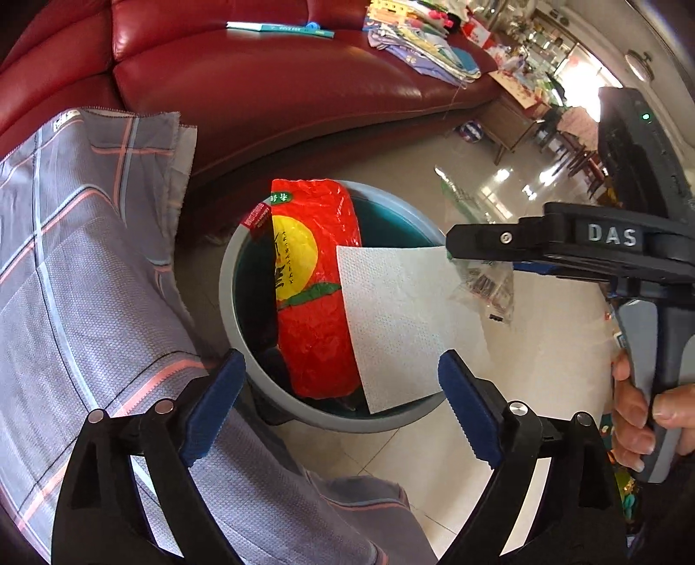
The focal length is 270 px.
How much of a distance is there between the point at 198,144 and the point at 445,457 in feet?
2.847

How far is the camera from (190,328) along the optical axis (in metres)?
0.181

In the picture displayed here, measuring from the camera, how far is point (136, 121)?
0.229 metres

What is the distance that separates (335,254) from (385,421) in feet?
0.441

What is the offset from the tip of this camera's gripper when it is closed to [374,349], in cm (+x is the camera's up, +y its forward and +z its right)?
(-1.6, 6.5, 2.6)

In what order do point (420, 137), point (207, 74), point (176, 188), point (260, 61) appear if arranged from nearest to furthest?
point (176, 188)
point (207, 74)
point (260, 61)
point (420, 137)

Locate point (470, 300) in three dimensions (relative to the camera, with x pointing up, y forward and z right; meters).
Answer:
(-0.010, 0.139, 0.075)

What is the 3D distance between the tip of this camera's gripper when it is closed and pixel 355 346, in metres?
0.066

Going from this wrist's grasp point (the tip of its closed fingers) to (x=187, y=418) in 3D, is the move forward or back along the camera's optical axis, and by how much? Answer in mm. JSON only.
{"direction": "back", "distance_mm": 67}

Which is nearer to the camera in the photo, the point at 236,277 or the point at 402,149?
the point at 236,277

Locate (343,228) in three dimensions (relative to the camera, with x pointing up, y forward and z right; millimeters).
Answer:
(45, 223, 4)

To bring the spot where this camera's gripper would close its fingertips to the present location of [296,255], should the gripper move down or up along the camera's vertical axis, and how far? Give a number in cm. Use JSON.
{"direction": "up", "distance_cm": 5.6}

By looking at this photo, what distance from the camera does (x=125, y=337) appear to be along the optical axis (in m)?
0.101

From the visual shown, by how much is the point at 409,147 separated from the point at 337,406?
3.916 feet

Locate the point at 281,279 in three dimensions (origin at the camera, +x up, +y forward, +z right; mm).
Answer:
(3, 213, -47)

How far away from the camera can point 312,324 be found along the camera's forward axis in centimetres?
20.1

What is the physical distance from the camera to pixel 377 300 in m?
0.208

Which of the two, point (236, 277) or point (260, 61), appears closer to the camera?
point (236, 277)

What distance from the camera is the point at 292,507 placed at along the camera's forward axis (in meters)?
0.093

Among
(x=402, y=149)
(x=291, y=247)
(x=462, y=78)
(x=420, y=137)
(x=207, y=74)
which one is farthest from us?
(x=402, y=149)

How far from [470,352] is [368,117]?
55.5 centimetres

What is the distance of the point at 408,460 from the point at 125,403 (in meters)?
0.663

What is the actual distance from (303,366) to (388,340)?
2.72 inches

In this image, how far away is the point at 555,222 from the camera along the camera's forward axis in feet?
0.230

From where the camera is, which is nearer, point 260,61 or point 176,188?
point 176,188

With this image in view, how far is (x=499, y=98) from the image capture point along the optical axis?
1.070 m

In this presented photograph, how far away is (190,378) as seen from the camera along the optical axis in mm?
113
